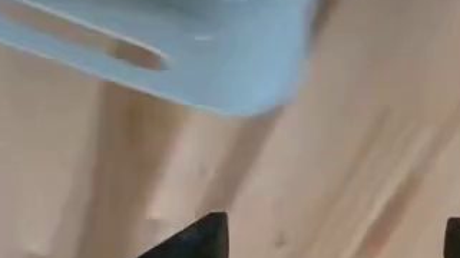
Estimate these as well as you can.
What's the left-right, up-down, front-back correction to get the jaws on the basket near (x=198, y=6)?
A. right: 2.2 in, down: 2.0 in, forward: 4.5 in
B. left: 2.2 in, up: 2.0 in, forward: 4.5 in
C. right: 2.2 in, up: 2.0 in, forward: 4.5 in
D. left: 2.2 in, down: 2.0 in, forward: 4.5 in
B. left: 2.2 in, up: 2.0 in, forward: 4.5 in

